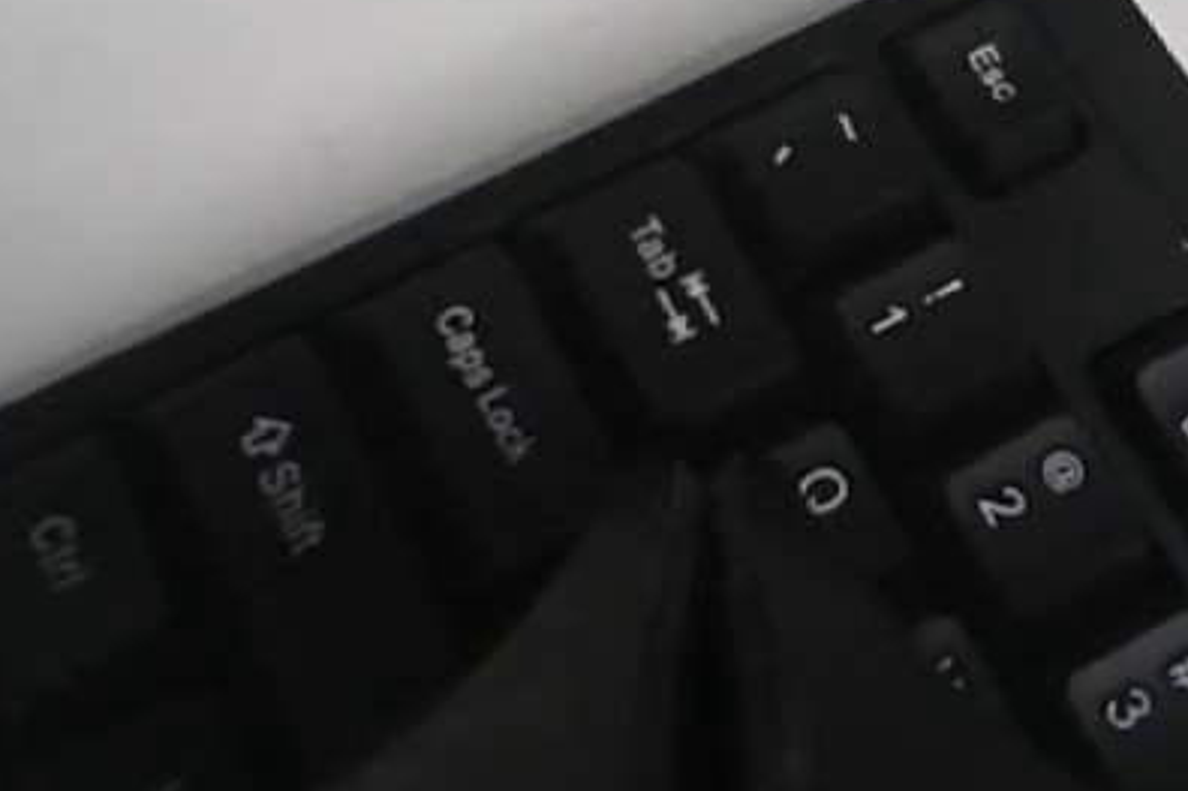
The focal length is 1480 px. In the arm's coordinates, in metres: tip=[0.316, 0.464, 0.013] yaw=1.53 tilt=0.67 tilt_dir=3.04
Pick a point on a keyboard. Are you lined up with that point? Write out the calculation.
Keyboard: at (1168, 248)
Where the gripper would land if it went straight down: (679, 658)
Gap right in the picture ≈ 0.045 m
Gap up in the picture ≈ 0.037 m
Picture right, in the arm's axes = (cos(yaw), sin(yaw)) = (cos(1.53), sin(1.53)) = (0.041, 0.999)
Picture up, in the arm's axes = (-sin(yaw), cos(yaw)) = (-0.999, 0.041)
Move = gap right × picture right + gap up × picture up = 0.045 × (0.041, 0.999) + 0.037 × (-0.999, 0.041) = (-0.035, 0.046) m
New position = tip + move = (0.316, 0.464) + (-0.035, 0.046) = (0.281, 0.510) m
Length of the move = √((-0.035)² + 0.046²) = 0.058 m
Lined up (within 0.02 m)? 0.058 ≥ 0.02, so no
